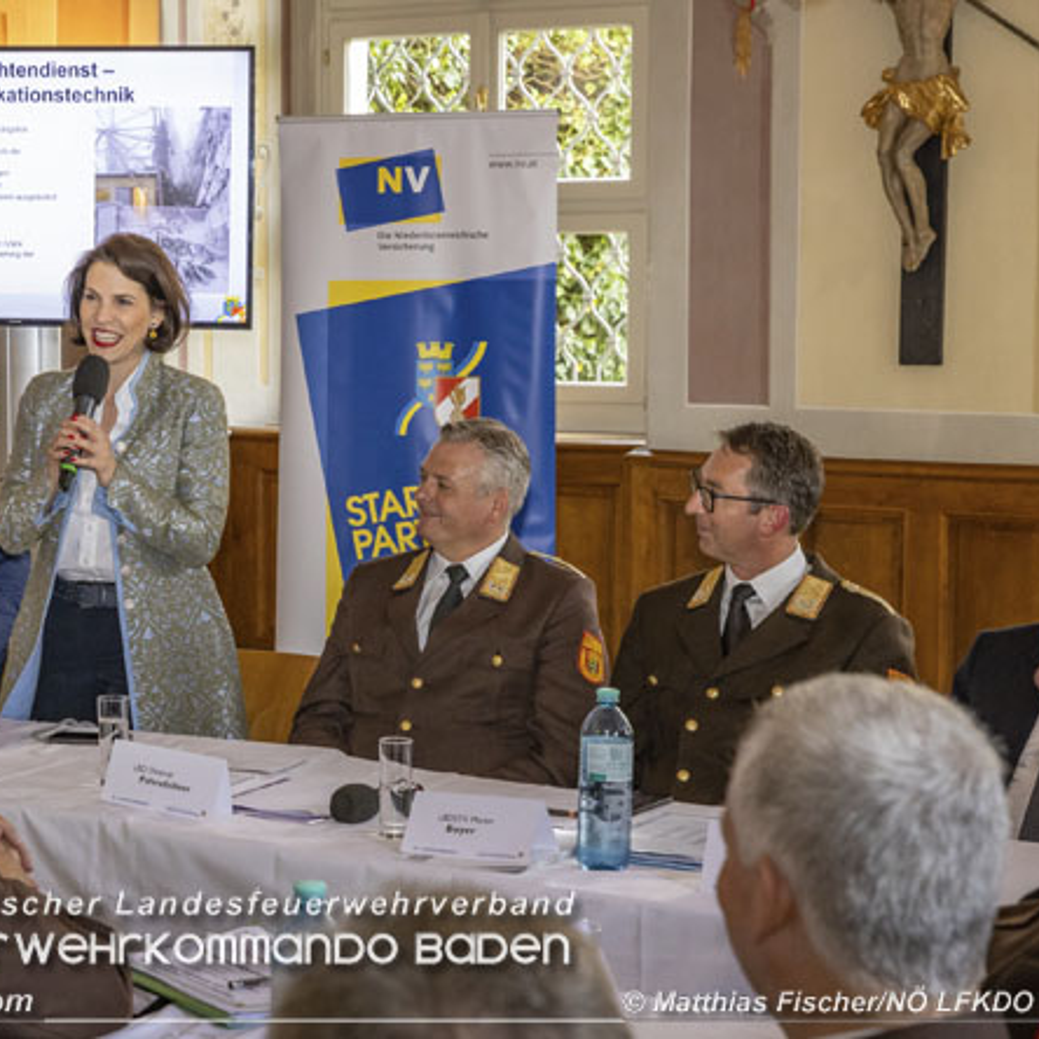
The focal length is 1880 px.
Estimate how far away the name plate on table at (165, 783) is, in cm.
292.6
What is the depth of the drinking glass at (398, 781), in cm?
276.0
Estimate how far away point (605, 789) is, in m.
2.619
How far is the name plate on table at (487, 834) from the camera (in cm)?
262.3
